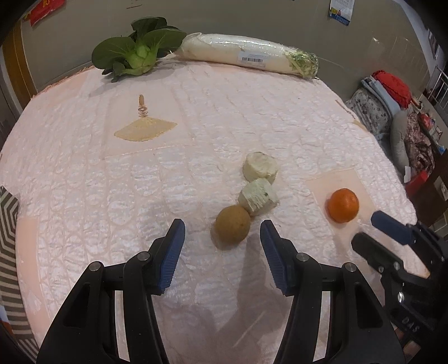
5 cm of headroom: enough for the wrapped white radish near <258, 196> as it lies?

yes

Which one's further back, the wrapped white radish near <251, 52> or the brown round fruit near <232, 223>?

the wrapped white radish

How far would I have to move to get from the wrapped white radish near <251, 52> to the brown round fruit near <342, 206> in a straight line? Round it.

31 cm

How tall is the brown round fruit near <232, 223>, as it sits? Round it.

2 cm

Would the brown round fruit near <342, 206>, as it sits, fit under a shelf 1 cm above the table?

no

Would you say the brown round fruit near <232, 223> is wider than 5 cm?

no

